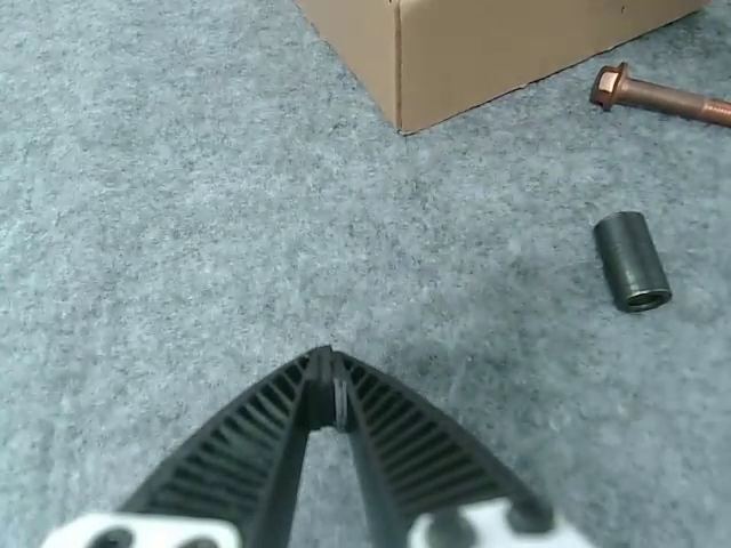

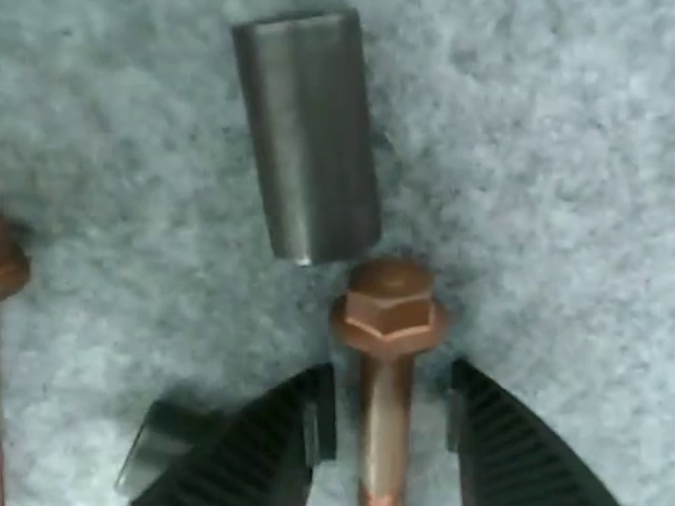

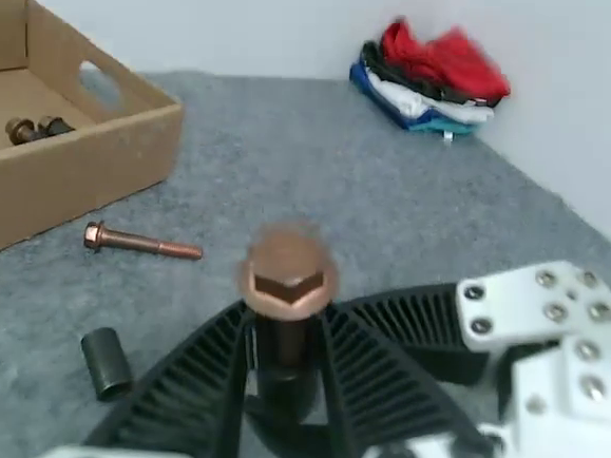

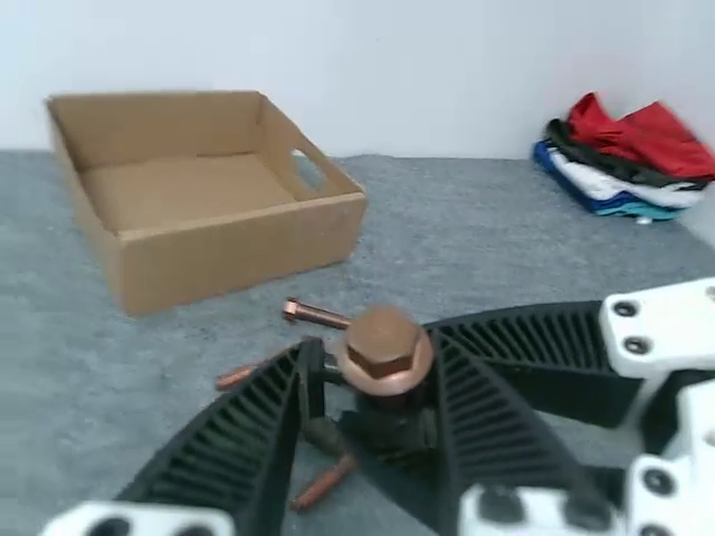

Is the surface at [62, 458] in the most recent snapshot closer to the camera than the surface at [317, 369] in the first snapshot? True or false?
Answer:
False
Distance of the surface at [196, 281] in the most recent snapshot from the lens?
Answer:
0.332 m
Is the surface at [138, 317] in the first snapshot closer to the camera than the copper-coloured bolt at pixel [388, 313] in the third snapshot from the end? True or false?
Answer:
False
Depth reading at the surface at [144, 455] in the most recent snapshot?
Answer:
0.265 m
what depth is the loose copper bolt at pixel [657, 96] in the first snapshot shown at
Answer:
0.231 m
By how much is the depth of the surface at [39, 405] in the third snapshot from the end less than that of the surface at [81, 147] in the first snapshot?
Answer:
0.124 m
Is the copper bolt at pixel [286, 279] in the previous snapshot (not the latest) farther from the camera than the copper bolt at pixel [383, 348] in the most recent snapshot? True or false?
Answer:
False
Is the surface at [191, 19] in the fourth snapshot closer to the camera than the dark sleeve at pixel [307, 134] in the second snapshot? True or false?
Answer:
False
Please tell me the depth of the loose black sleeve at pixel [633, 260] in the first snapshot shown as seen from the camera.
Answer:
0.185 m
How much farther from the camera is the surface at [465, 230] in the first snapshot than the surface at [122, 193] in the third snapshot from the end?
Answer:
0.106 m
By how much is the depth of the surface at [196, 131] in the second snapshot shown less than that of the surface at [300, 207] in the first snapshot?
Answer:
0.122 m
